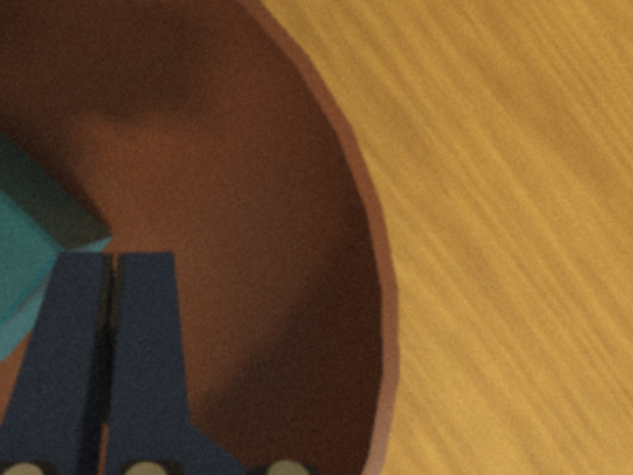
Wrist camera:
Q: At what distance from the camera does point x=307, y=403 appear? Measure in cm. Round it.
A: About 17 centimeters from the camera.
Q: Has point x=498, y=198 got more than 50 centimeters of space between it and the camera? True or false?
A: False
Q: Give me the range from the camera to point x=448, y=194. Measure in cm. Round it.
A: Its depth is about 20 centimeters.
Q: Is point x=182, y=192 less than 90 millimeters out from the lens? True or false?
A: False
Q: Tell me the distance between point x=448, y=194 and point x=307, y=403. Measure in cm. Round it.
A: Approximately 7 centimeters.
